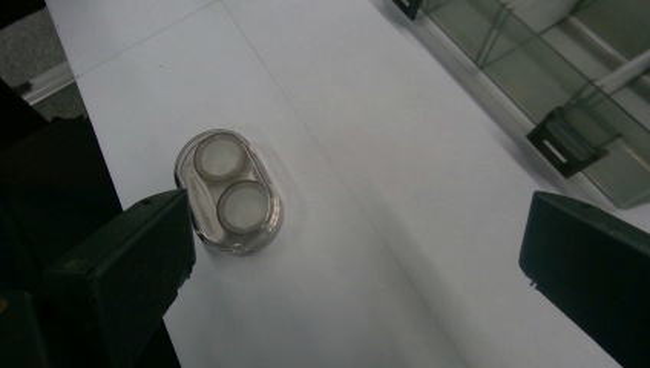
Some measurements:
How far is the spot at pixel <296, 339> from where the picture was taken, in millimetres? 148 mm.
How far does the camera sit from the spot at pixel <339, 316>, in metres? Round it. 0.15 m.
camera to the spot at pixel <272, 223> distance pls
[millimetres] 160 mm.
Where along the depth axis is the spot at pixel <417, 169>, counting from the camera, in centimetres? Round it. 17 cm.
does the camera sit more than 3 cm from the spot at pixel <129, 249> Yes.
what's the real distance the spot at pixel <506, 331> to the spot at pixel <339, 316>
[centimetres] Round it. 7 cm.
